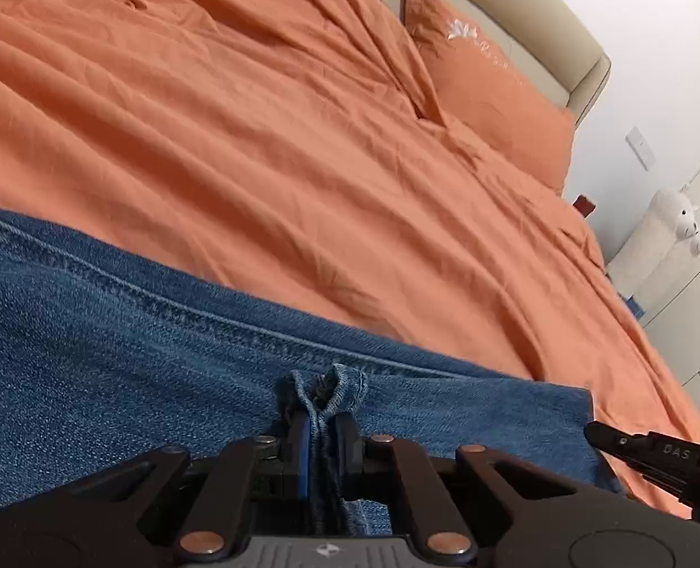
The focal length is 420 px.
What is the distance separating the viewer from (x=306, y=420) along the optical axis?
128 mm

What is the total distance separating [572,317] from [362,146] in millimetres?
305

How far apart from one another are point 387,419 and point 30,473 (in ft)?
0.427

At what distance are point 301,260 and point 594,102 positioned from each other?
1.446 meters

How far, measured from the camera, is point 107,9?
0.331m

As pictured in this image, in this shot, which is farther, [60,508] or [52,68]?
[52,68]

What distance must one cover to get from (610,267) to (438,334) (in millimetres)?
1655

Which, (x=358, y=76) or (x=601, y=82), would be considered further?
(x=601, y=82)

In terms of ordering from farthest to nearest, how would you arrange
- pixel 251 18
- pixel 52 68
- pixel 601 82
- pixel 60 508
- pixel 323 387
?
pixel 601 82
pixel 251 18
pixel 52 68
pixel 323 387
pixel 60 508

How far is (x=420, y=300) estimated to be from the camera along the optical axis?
10.16 inches

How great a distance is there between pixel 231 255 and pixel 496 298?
213mm

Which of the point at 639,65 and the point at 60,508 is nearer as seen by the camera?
the point at 60,508

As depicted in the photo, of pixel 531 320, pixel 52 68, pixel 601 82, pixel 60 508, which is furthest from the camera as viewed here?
pixel 601 82

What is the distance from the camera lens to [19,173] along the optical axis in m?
0.140

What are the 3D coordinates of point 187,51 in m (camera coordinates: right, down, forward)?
(-0.160, -0.242, 0.356)

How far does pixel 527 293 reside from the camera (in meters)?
0.399

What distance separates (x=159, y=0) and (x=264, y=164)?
0.390m

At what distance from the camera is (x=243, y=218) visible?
0.691 ft

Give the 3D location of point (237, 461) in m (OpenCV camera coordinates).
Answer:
(-0.025, 0.040, 0.086)

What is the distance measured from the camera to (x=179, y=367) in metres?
0.128

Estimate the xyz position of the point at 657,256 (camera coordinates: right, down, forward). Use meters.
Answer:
(1.275, -0.140, 1.389)

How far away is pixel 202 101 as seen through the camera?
0.281 m

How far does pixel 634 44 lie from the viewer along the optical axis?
3.686 feet
